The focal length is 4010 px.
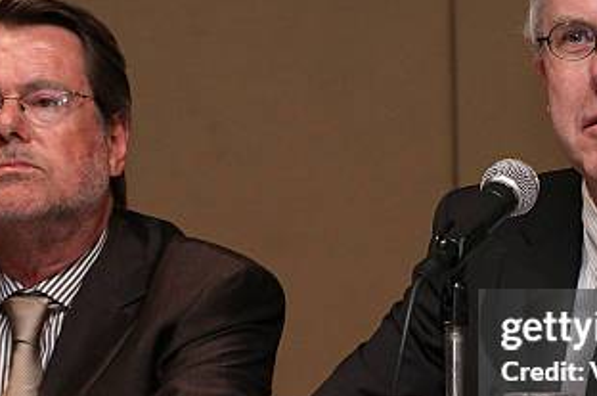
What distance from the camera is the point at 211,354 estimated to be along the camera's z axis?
643 cm

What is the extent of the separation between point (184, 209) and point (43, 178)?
266cm

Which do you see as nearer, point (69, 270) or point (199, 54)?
point (69, 270)

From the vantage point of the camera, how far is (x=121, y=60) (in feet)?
23.3

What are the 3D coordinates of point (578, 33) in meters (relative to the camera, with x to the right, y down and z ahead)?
(0.39, -0.23, 5.64)

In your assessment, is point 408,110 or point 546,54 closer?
point 546,54

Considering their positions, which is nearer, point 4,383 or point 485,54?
point 4,383

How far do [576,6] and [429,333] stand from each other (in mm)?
552

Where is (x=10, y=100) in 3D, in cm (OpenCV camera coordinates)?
(-48, -16, 675)

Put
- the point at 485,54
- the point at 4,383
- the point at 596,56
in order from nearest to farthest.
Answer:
the point at 596,56, the point at 4,383, the point at 485,54

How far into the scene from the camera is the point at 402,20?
29.6ft

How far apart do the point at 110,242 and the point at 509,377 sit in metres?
1.57

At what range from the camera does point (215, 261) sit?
6714 mm

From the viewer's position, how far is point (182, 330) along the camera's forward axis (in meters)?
6.50

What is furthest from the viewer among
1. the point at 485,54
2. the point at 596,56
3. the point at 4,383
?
the point at 485,54

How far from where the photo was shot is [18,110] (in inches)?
266

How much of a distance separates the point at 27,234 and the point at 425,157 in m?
2.37

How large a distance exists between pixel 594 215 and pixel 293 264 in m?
3.40

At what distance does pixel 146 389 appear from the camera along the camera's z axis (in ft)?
21.2

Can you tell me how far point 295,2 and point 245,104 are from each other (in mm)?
268

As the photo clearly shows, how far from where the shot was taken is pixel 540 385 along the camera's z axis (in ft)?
17.6

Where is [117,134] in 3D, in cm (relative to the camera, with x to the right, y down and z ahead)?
(-32, -11, 707)

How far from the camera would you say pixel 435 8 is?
8951 mm
